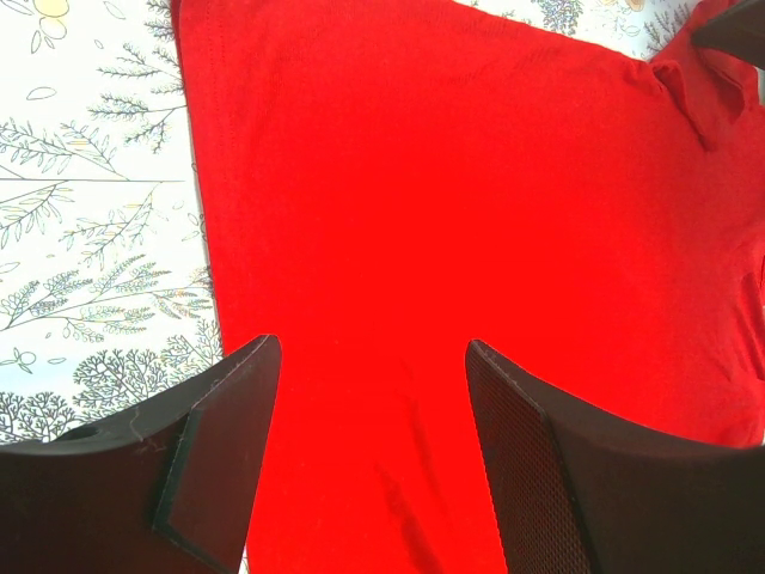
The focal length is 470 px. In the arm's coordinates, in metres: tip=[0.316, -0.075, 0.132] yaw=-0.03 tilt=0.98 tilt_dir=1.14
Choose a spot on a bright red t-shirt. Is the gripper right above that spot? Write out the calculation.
Bright red t-shirt: at (434, 176)
Where the gripper would land: (261, 323)
Offset right in the picture: about 0.109 m
Offset up in the picture: about 0.090 m
Picture right, in the arm's axes = (cos(yaw), sin(yaw)) = (cos(-0.03), sin(-0.03)) = (1.000, -0.030)
Picture up, in the arm's axes = (-sin(yaw), cos(yaw)) = (0.030, 1.000)
Move = offset right * picture right + offset up * picture up = 0.109 * (1.000, -0.030) + 0.090 * (0.030, 1.000) = (0.112, 0.087) m
New position = tip + move = (0.316, -0.075) + (0.112, 0.087) = (0.428, 0.012) m
Length of the move = sqrt(0.112^2 + 0.087^2) = 0.142 m
Lined up (within 0.02 m)? 0.142 >= 0.02, so no
